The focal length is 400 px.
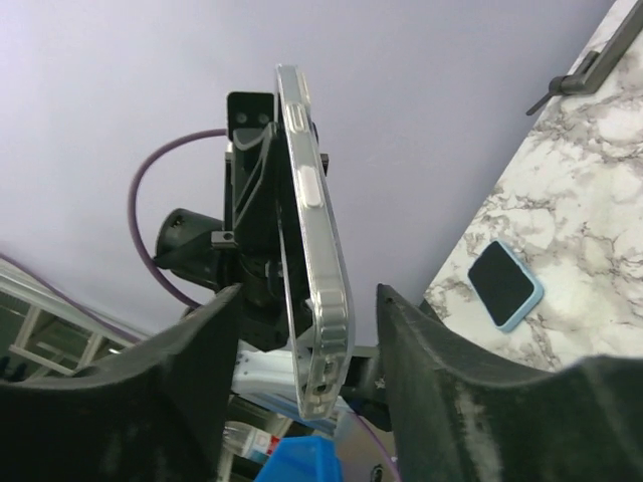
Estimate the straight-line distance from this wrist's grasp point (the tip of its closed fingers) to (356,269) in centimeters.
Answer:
60.9

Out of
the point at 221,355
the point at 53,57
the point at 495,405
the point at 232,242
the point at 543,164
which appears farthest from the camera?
the point at 53,57

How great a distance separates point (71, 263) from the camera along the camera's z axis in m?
0.719

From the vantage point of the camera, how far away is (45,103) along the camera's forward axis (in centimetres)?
65.4

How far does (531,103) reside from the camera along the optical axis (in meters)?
0.692

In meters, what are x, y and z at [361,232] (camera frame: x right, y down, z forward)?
(0.068, -0.021, 0.736)

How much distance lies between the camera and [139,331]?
0.753 m

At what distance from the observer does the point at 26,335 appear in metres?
2.283

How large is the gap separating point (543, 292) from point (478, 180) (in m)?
0.314

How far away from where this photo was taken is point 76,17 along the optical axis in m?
0.626

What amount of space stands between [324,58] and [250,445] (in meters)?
0.802

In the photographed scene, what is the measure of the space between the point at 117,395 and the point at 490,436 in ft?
0.185

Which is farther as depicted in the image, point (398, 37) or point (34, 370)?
point (34, 370)

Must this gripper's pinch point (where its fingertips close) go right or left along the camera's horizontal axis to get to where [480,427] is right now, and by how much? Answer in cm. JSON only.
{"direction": "right", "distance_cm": 2.7}

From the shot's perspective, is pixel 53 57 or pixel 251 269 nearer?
pixel 251 269

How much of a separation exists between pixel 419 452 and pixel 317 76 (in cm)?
66.9

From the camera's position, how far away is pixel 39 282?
0.702 meters

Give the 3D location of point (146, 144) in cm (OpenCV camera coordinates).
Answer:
(-30.9, -17.3, 67.7)

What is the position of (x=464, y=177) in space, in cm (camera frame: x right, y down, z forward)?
(25.6, -12.2, 71.9)

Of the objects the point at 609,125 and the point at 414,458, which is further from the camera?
the point at 609,125

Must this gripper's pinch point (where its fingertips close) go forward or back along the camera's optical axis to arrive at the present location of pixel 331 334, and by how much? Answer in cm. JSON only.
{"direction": "back", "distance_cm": 4.7}

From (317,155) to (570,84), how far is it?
0.610 m

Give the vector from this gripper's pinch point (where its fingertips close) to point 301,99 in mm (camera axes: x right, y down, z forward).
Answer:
(-4, -79, 14)

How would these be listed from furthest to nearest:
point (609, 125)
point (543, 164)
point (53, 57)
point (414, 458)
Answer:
point (53, 57) → point (543, 164) → point (609, 125) → point (414, 458)

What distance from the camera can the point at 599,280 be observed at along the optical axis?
40.0 centimetres

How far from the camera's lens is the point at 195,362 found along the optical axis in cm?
9.6

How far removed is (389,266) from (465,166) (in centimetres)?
23.1
